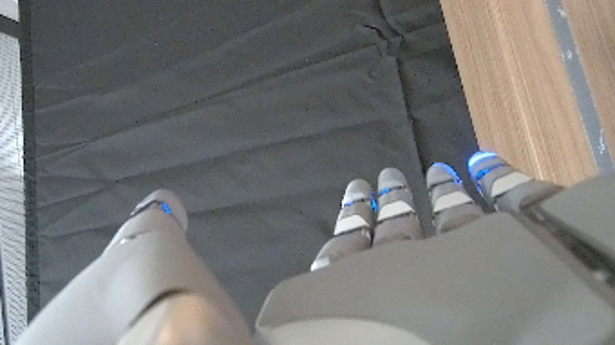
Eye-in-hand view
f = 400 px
How distant is the spot at pixel (24, 9) from the spot at pixel (543, 60)? [millimetres]
=> approx. 1026 mm
Looking at this photo, what's the depth of the spot at pixel (270, 105)? [millimetres]
=> approx. 663 mm
Tell me the distance from the viewpoint to the spot at pixel (543, 60). [millimetres]
=> approx. 277 mm
How far into the scene is the spot at pixel (237, 221), counting from the camera? [millimetres]
=> approx. 680 mm
I'd like the distance from the camera to the spot at pixel (73, 242). [millimetres]
=> approx. 756 mm
What depth does the camera see the spot at pixel (24, 9) at? [millimetres]
=> approx. 852 mm
